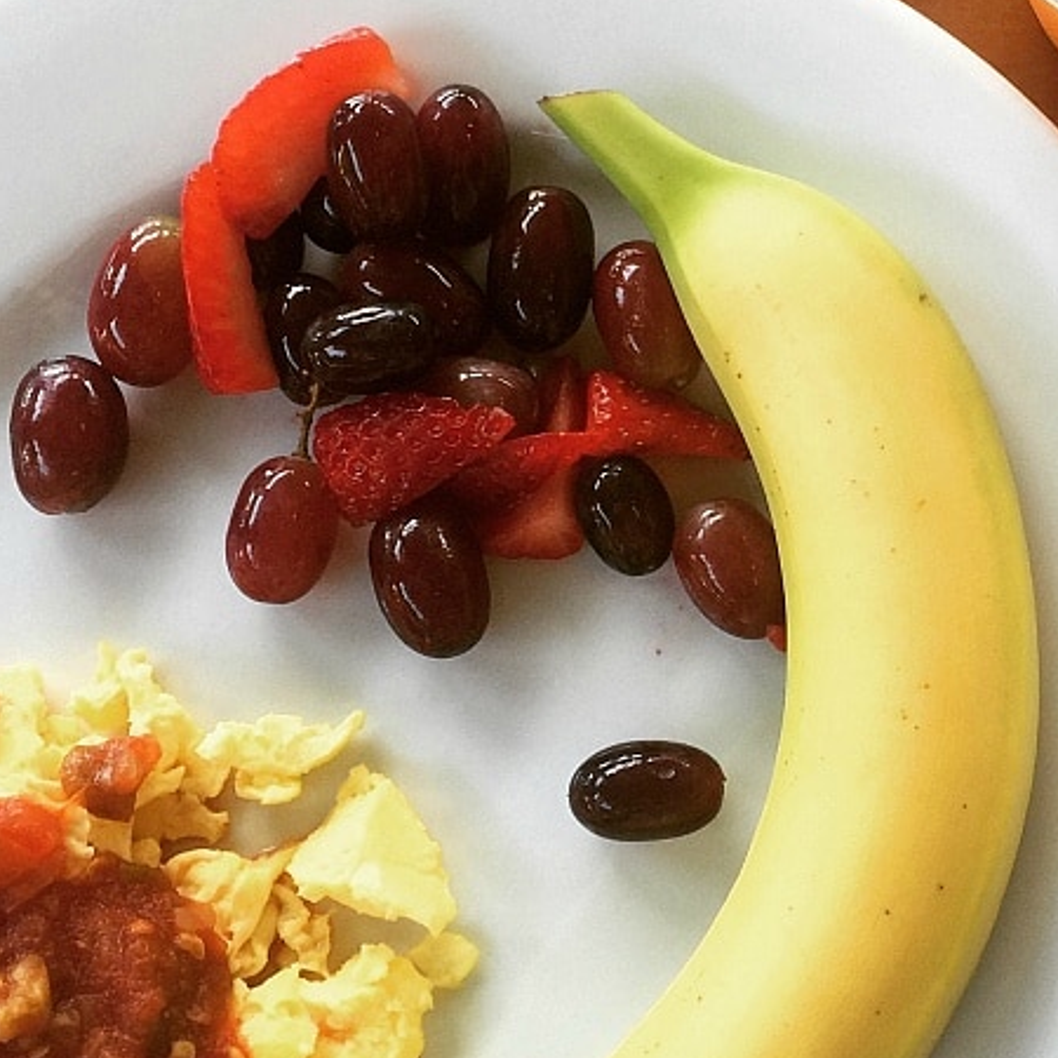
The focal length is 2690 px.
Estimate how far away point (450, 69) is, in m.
0.410
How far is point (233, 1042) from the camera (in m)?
0.396
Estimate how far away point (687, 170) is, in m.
0.397
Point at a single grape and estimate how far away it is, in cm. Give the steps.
Location: (142, 306)
Opposite edges: (137, 386), (146, 219)
Size in the image = √((146 - 137)² + (386 - 219)²) = 167 px
Real size ≈ 2.5 cm
Distance from the camera = focal length × real size / size in the image = 2690 × 2.5 / 167 = 40.3 cm
